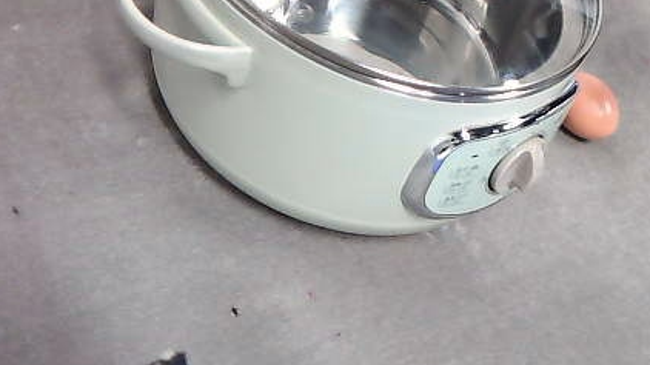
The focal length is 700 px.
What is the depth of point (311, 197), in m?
0.377
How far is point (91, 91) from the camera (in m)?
0.430
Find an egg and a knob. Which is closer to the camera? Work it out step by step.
Egg: at (593, 114), depth ≈ 54.2 cm
Knob: at (522, 165), depth ≈ 38.3 cm
Compare the depths: 38.3 < 54.2
Answer: knob
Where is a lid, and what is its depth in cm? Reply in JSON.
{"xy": [371, 23], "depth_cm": 49.9}
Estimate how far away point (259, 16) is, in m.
0.307
